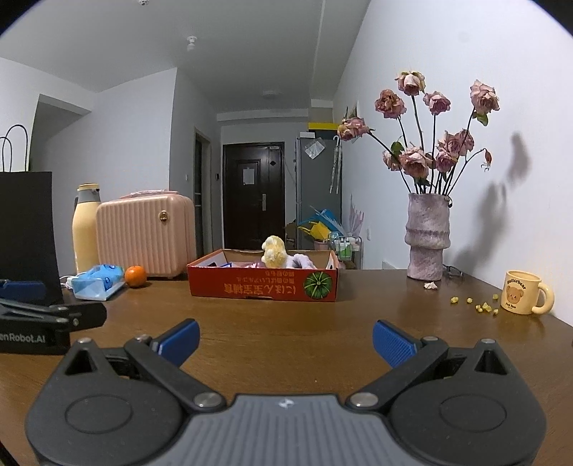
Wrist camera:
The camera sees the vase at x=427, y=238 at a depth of 25.3 in.
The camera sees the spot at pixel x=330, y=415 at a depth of 2.0 in.
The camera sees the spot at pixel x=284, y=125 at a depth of 180.4 in.
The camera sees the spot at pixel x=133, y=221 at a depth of 26.0 in.
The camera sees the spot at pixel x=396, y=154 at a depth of 23.6 in.
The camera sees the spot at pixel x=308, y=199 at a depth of 126.3 in.
